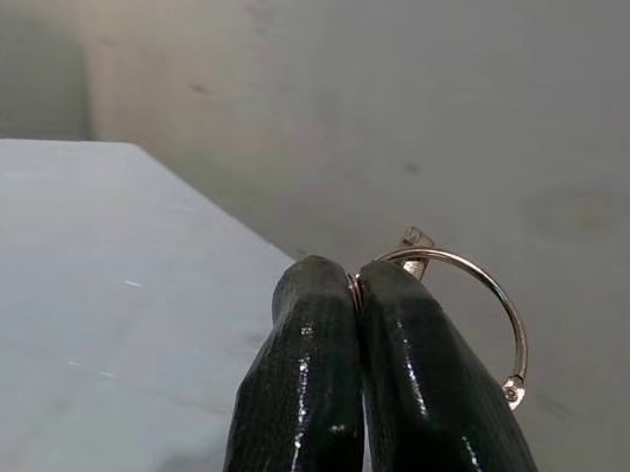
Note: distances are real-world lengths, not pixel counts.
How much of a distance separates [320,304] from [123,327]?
295mm

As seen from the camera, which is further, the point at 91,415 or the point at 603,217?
the point at 603,217

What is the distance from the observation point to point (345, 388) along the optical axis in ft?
0.20

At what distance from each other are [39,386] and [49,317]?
80mm

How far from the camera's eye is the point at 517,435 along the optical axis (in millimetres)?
60

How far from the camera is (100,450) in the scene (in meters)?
0.23

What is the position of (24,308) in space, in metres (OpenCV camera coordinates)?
(-0.206, 0.052, 0.338)

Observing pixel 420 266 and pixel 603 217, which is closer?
pixel 420 266

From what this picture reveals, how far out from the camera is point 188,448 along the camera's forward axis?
0.24 meters

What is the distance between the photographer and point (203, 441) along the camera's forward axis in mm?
243

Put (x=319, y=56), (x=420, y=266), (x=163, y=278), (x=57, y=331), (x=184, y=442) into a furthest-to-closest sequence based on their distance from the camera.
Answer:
(x=319, y=56), (x=163, y=278), (x=57, y=331), (x=184, y=442), (x=420, y=266)

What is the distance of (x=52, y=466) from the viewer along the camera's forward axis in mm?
216

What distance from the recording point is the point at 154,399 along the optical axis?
26.8cm

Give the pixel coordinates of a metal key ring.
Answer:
[488, 306]

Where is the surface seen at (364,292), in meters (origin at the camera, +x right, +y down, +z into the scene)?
(0.009, 0.010, 0.083)

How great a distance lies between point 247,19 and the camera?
85.2 centimetres

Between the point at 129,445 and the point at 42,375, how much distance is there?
79 mm

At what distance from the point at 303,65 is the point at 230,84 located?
6.76 inches
